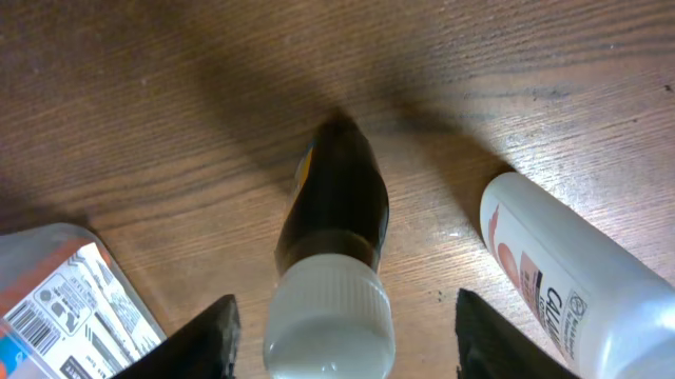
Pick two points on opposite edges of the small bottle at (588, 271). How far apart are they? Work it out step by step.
Physical size ≈ 4.1 cm
Endpoints: (544, 329), (612, 240)
Size in pixels = √((612 - 544)² + (329 - 240)²) = 112 px
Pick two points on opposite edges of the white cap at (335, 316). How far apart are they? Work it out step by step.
Physical size ≈ 2.7 cm
Endpoints: (269, 316), (390, 316)
Size in pixels = 390 - 269 = 121 px
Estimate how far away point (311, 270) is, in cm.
7.9
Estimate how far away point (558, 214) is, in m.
0.13
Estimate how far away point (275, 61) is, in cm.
15.3
